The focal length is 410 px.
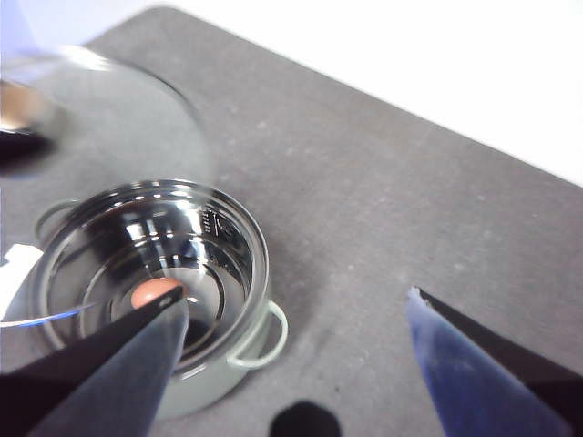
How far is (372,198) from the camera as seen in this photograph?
661 mm

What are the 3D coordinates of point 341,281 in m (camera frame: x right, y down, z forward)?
(0.059, 0.090, 0.570)

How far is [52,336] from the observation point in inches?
15.05

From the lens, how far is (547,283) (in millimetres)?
588

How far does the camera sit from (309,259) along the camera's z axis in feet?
1.928

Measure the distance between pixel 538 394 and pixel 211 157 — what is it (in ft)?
2.162

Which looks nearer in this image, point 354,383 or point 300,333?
point 354,383

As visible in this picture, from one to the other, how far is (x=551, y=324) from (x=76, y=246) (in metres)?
0.600

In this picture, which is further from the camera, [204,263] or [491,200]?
[491,200]

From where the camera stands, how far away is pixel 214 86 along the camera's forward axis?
2.607 feet

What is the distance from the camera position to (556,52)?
23.00 inches

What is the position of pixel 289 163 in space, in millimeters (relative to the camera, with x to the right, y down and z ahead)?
(-16, -91, 693)

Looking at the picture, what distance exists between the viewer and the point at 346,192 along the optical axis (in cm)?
66.4

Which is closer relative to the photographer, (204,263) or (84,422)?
(84,422)

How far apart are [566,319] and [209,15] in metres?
0.884

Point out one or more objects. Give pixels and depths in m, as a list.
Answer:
- pot [198, 391]: 0.400 m
- table [383, 209]: 0.648 m

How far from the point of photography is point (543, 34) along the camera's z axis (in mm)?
578

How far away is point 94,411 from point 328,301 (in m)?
0.485
